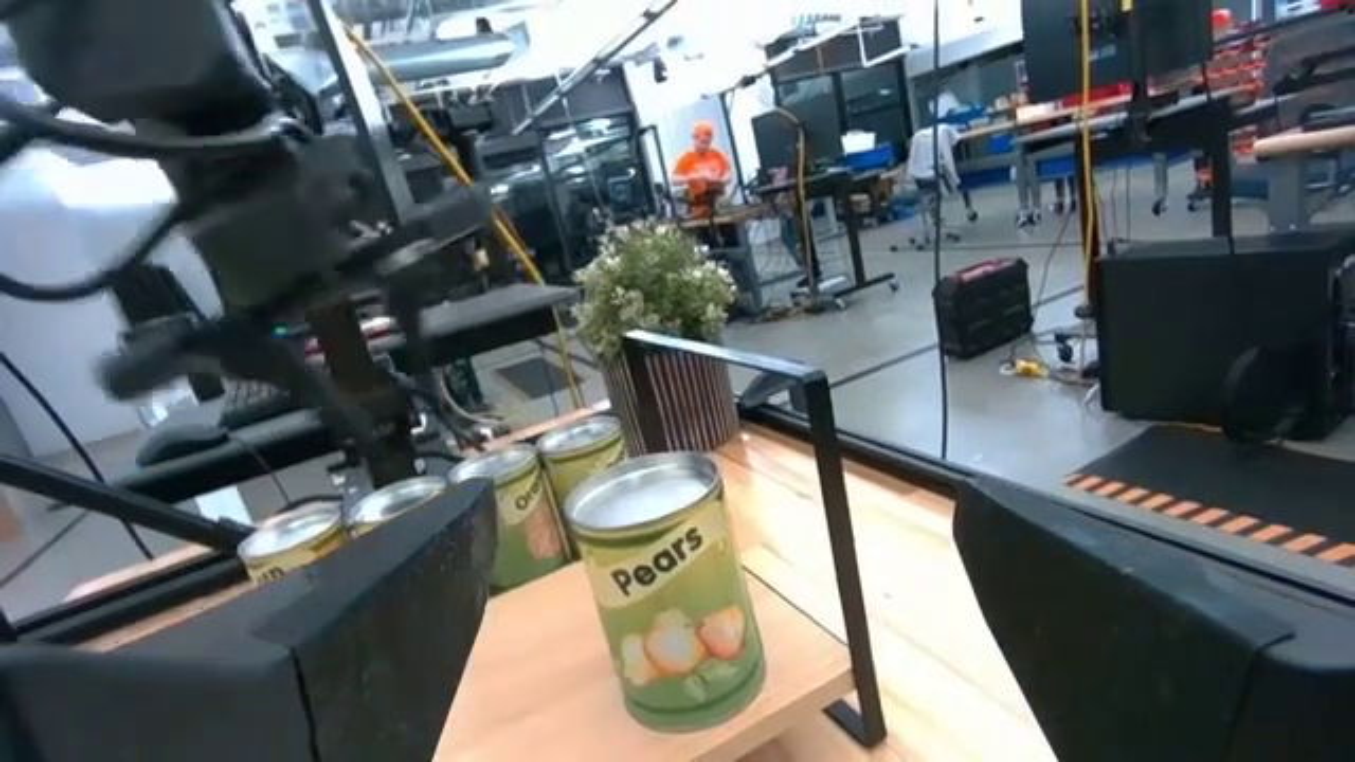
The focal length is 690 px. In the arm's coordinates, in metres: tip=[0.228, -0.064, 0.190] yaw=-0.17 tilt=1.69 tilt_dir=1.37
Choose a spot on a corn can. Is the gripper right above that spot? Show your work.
Corn can: pixel (299, 536)
Where the gripper would land: below the image
Offset right in the image ~ -0.272 m
Offset up in the image ~ 0.293 m
Image right, in the arm's axes = (cos(yaw), sin(yaw)) = (cos(-0.17), sin(-0.17)) = (0.986, -0.169)
Image up, in the arm's axes = (-sin(yaw), cos(yaw)) = (0.169, 0.986)
Move = offset right * image right + offset up * image up = -0.272 * (0.986, -0.169) + 0.293 * (0.169, 0.986) = (-0.219, 0.335) m
Target = tip + move = (0.228, -0.064) + (-0.219, 0.335) = (0.009, 0.271) m
Length of the move = sqrt((-0.219)**2 + 0.335**2) = 0.400 m
Lined up (within 0.02 m)? 0.400 >= 0.02, so no
